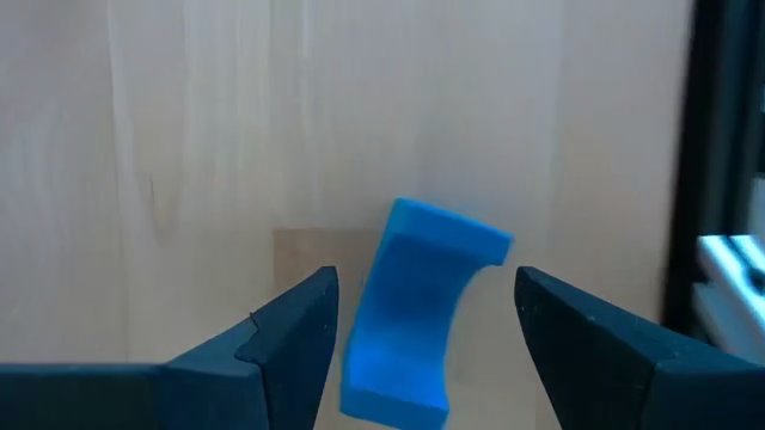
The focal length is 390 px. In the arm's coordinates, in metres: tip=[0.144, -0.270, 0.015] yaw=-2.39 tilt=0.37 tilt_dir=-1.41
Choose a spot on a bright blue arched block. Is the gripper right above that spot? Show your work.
Bright blue arched block: pixel (411, 298)
Where the gripper would land: (414, 281)
Error right in the picture ≈ -0.001 m
Error up in the picture ≈ -0.005 m
Picture right, in the arm's axes = (cos(yaw), sin(yaw)) = (cos(-2.39), sin(-2.39)) = (-0.731, -0.683)
Picture up, in the arm's axes = (-sin(yaw), cos(yaw)) = (0.683, -0.731)
Move = error right · picture right + error up · picture up = -0.001 · (-0.731, -0.683) + (-0.005) · (0.683, -0.731) = (-0.003, 0.004) m
New position = tip + move = (0.144, -0.270) + (-0.003, 0.004) = (0.141, -0.266) m
Length of the move = √((-0.003)² + 0.004²) = 0.005 m
Lined up (within 0.02 m)? 0.005 < 0.02, so yes
